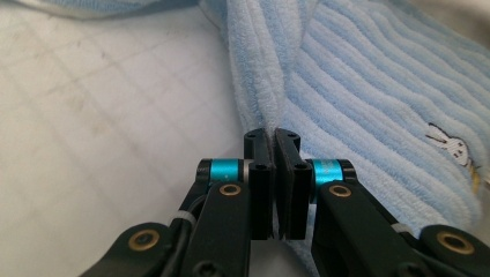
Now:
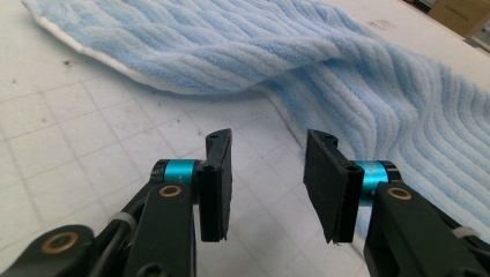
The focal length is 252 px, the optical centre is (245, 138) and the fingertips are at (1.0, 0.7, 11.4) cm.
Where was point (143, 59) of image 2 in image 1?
out of view
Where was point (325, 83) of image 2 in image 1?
out of view
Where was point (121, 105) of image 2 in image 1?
[8, 31]
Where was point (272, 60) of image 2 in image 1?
out of view
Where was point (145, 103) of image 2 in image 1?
[37, 28]
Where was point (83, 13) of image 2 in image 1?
out of view
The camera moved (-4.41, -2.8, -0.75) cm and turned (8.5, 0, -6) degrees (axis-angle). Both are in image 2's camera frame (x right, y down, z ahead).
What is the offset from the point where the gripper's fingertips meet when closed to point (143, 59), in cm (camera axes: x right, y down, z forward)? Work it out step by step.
Same point in image 1: out of view, so can't triangulate
Depth ≈ 15.1 cm
Right of the camera = (x − centre x) × depth / focal length = (143 − 245) × 15.1 / 252 = -6.1 cm
Down from the camera = (y − centre y) × depth / focal length = (59 − 138) × 15.1 / 252 = -4.7 cm
Offset = (right, down, depth) − fingertips = (-6.1, -4.7, 15.1) − (1.0, 0.7, 11.4) = (-7.1, -5.4, 3.7) cm
Between the fingers? no
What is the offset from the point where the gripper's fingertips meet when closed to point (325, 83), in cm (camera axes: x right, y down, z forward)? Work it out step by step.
Same point in image 1: out of view, so can't triangulate
Depth ≈ 16.4 cm
Right of the camera = (x − centre x) × depth / focal length = (325 − 245) × 16.4 / 252 = 5.2 cm
Down from the camera = (y − centre y) × depth / focal length = (83 − 138) × 16.4 / 252 = -3.6 cm
Offset = (right, down, depth) − fingertips = (5.2, -3.6, 16.4) − (1.0, 0.7, 11.4) = (4.2, -4.3, 5.0) cm
Between the fingers? no
